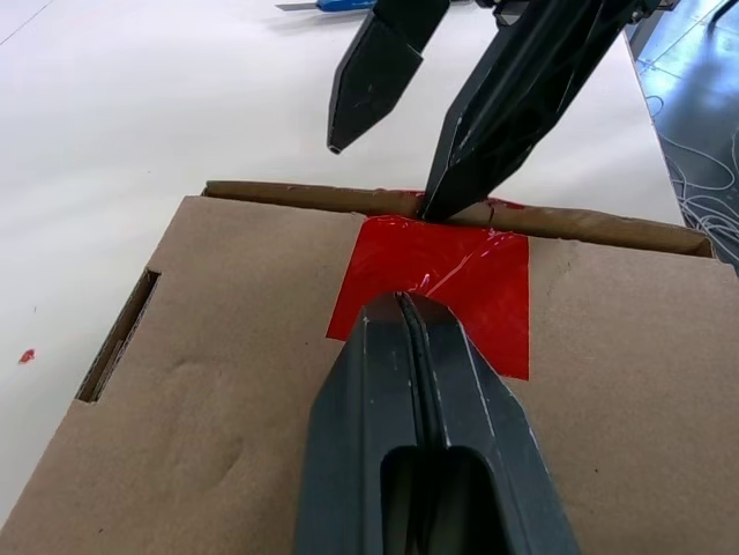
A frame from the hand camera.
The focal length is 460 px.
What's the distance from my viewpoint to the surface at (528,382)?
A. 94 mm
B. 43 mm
A
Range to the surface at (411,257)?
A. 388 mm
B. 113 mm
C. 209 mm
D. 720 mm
B
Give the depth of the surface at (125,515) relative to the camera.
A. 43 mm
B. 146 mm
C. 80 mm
C
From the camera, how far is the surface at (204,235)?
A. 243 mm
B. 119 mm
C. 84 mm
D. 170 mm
B
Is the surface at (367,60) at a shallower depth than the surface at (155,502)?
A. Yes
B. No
B
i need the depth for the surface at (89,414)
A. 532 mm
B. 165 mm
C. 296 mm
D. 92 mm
D
